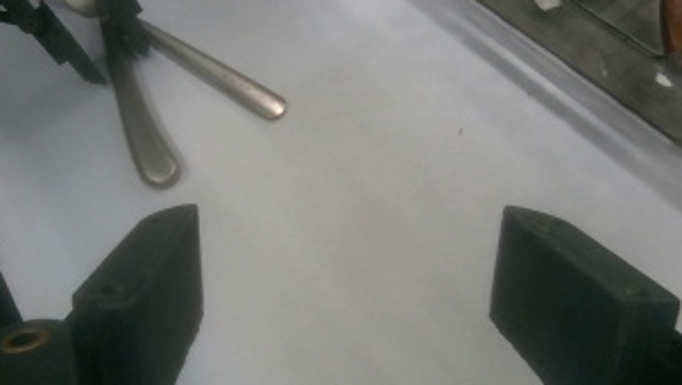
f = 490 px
**Question:** What's the camera depth reading for the point at [499, 349]?
**Answer:** Around 7.2 inches.

**Question:** is the camera less than 10 inches away from the point at [492, 195]
**Answer:** Yes

**Question:** depth of the point at [361, 270]
**Answer:** Estimated at 7.8 inches.

